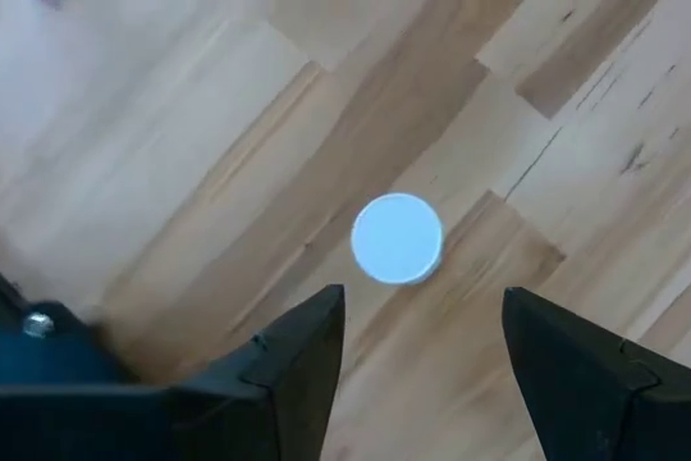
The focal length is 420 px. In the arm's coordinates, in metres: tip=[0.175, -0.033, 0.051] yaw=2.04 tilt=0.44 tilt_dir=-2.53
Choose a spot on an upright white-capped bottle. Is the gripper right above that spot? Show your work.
Upright white-capped bottle: pixel (397, 237)
Going straight down, the gripper lands at: (428, 291)
Gap right in the picture ≈ -0.009 m
Gap up in the picture ≈ 0.019 m
Picture right, in the arm's axes = (cos(yaw), sin(yaw)) = (cos(2.04), sin(2.04)) = (-0.452, 0.892)
Picture up, in the arm's axes = (-sin(yaw), cos(yaw)) = (-0.892, -0.452)
Move = gap right · picture right + gap up · picture up = -0.009 · (-0.452, 0.892) + 0.019 · (-0.892, -0.452) = (-0.013, -0.017) m
Target = tip + move = (0.175, -0.033) + (-0.013, -0.017) = (0.162, -0.050) m
Length of the move = √((-0.013)² + (-0.017)²) = 0.021 m
Lined up (within 0.02 m)? 0.021 ≥ 0.02, so no
